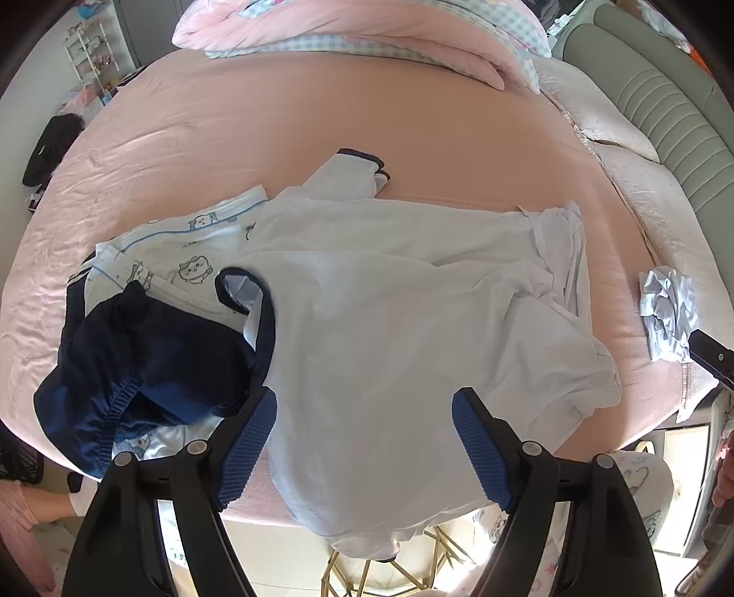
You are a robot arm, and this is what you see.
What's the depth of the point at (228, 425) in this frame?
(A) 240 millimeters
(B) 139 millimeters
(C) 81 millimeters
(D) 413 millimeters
C
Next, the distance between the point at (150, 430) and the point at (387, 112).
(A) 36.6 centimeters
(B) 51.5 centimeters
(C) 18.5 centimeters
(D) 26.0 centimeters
B
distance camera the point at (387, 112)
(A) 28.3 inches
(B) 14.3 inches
B
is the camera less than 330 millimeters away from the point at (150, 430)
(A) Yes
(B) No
A
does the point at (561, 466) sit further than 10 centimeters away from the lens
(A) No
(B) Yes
A
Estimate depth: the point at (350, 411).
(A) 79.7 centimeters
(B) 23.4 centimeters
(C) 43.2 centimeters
B
